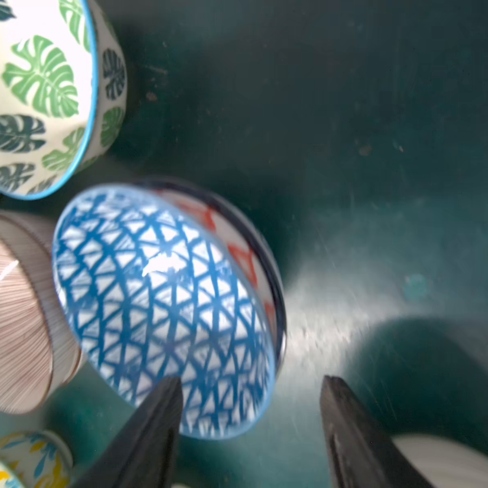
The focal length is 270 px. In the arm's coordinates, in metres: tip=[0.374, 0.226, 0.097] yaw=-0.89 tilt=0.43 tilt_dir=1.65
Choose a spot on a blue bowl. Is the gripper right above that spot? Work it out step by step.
Blue bowl: pixel (164, 312)
Going straight down, the gripper lands at: (290, 295)
Gap right in the image ≈ -0.066 m
Gap up in the image ≈ -0.003 m
Image right, in the arm's axes = (cos(yaw), sin(yaw)) = (cos(-0.89), sin(-0.89)) = (0.629, -0.777)
Image up, in the arm's axes = (-sin(yaw), cos(yaw)) = (0.777, 0.629)
Move = gap right × image right + gap up × image up = -0.066 × (0.629, -0.777) + (-0.003) × (0.777, 0.629) = (-0.044, 0.049) m
Target = tip + move = (0.374, 0.226) + (-0.044, 0.049) = (0.330, 0.275) m
Distance to move = √((-0.044)² + 0.049²) = 0.066 m
Lined up (within 0.02 m)? 0.066 ≥ 0.02, so no
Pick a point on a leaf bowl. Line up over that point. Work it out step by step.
Leaf bowl: pixel (29, 80)
Going straight down, the gripper lands at: (290, 295)
Gap right in the image ≈ -0.169 m
Gap up in the image ≈ 0.124 m
Image right, in the arm's axes = (cos(yaw), sin(yaw)) = (cos(-0.89), sin(-0.89)) = (0.629, -0.777)
Image up, in the arm's axes = (-sin(yaw), cos(yaw)) = (0.777, 0.629)
Move = gap right × image right + gap up × image up = -0.169 × (0.629, -0.777) + 0.124 × (0.777, 0.629) = (-0.010, 0.209) m
Target = tip + move = (0.374, 0.226) + (-0.010, 0.209) = (0.364, 0.435) m
Distance to move = √((-0.010)² + 0.209²) = 0.209 m
Lined up before the move (within 0.02 m)? 0.209 ≥ 0.02, so no
